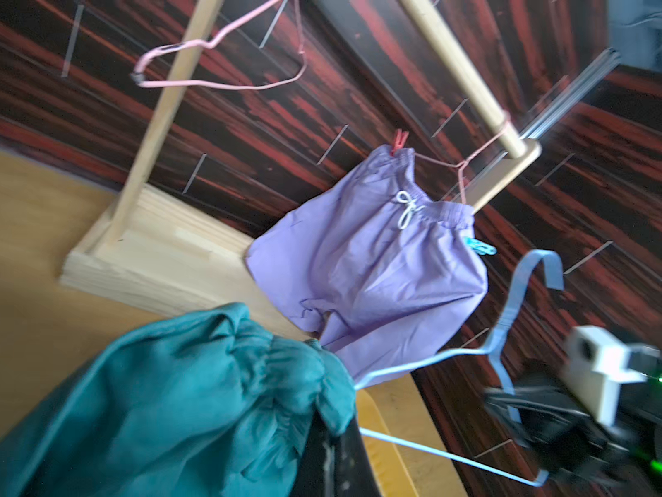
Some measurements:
The depth of pixel (185,149) is 56.5 cm.
The distance between the lens and pixel (572,463) is 27.0 cm.
Between pixel (50,373) and pixel (412,57), the one more in the foreground is pixel (50,373).
Between pixel (283,59) and pixel (413,115), the one more in the foreground is pixel (283,59).
